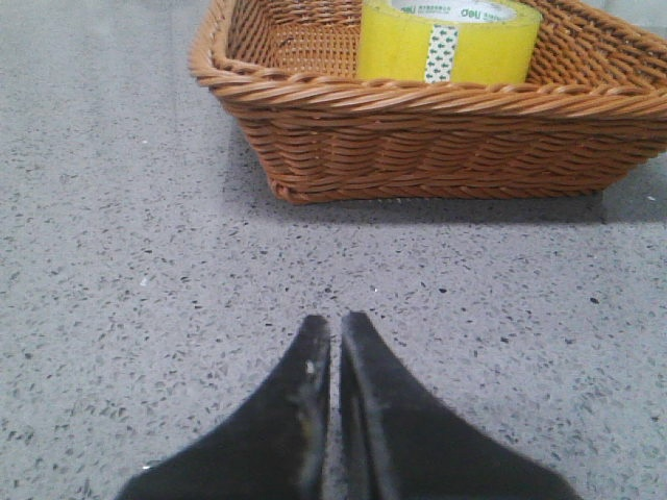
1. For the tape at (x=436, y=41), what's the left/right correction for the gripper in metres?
right by 0.060 m
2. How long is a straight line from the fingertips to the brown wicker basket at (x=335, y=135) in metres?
0.111 m
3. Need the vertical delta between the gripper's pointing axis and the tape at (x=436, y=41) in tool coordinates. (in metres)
up by 0.069 m
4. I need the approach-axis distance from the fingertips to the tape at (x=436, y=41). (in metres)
0.207 m
